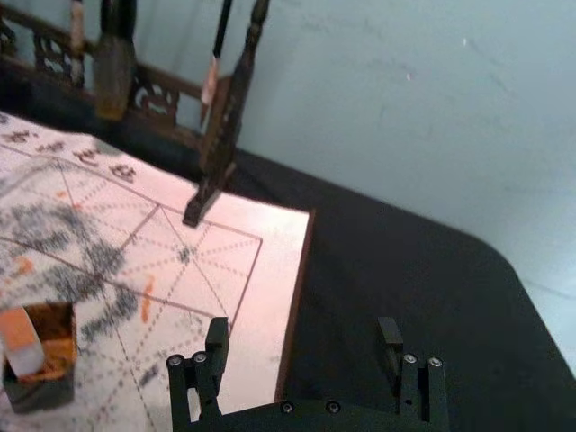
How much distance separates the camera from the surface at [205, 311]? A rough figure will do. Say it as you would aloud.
Twenty-five centimetres
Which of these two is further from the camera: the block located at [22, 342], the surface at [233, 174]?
The surface at [233, 174]
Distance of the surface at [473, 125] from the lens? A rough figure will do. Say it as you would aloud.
Forty-one centimetres
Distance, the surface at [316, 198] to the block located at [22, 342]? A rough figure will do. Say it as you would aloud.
Thirty-two centimetres
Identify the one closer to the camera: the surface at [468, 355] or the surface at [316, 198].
The surface at [468, 355]
